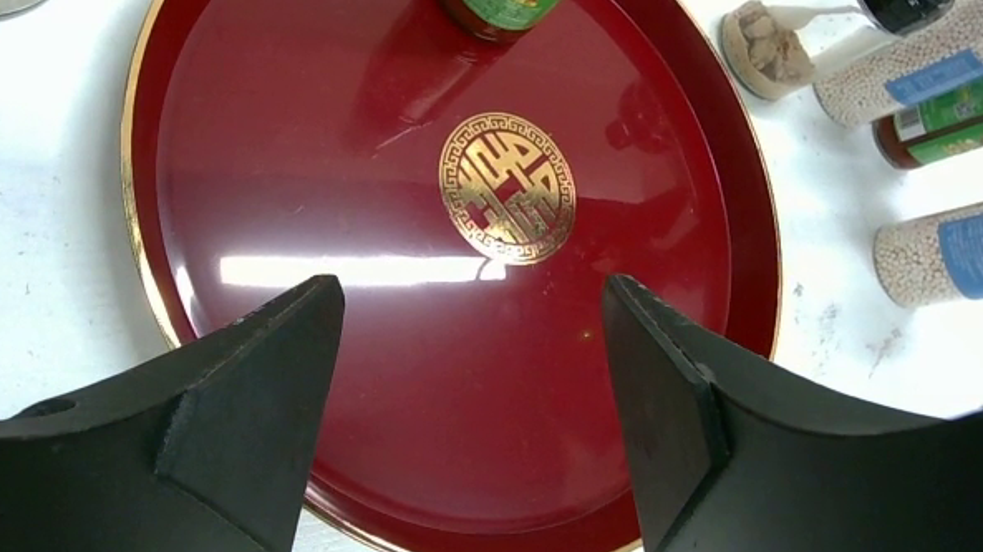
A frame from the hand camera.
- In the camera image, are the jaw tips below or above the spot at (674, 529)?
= above
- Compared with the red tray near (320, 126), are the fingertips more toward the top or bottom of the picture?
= bottom
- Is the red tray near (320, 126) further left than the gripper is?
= yes
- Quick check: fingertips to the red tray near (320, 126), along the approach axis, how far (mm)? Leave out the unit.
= 103
